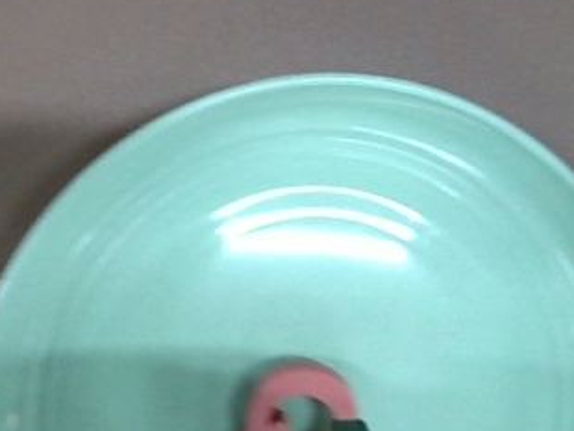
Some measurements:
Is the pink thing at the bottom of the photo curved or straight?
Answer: The pink thing is curved into an arch.
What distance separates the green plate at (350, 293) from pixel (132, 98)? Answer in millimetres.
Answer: 86 mm
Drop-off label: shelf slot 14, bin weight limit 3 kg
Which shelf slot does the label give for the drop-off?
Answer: The label gives shelf slot 14.
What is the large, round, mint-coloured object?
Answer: It is a plate or shallow dish.
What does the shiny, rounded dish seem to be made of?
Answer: Glazed ceramic or smooth plastic
